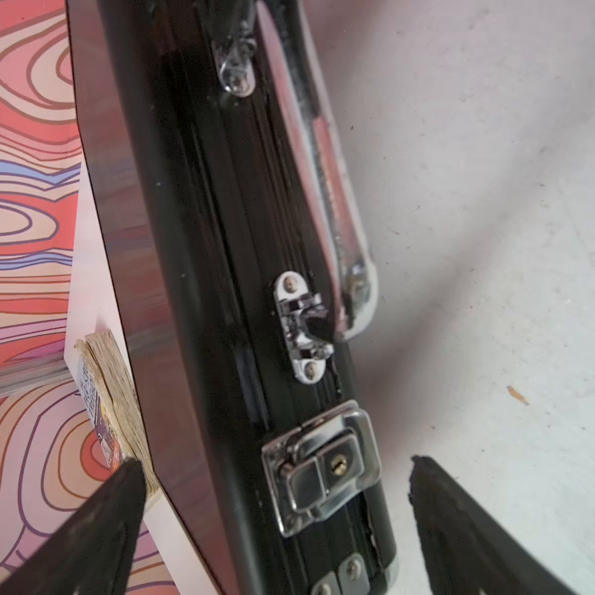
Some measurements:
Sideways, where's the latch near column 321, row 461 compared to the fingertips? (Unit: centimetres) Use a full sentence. The left/right gap between the gripper fingers and the latch near column 321, row 461 measures 1.4cm right.
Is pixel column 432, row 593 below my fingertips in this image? Yes.
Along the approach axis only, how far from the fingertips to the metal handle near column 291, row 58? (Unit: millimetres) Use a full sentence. Projected onto the approach axis, the distance from the fingertips to the metal handle near column 291, row 58 comes to 25mm.
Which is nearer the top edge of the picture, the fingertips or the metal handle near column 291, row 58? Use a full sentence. The metal handle near column 291, row 58 is nearer the top of the picture than the fingertips.
